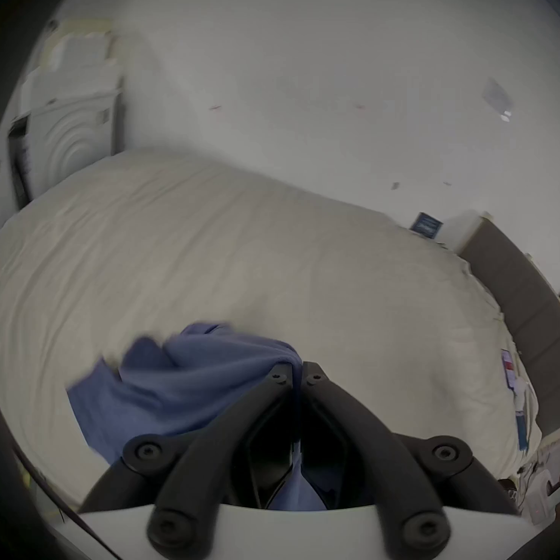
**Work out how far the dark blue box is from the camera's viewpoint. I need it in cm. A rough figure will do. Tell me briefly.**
110 centimetres.

